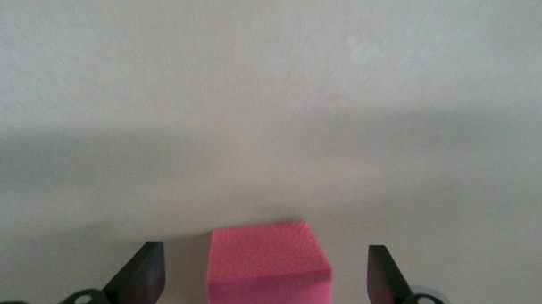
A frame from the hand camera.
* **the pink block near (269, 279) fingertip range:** 0.009 m
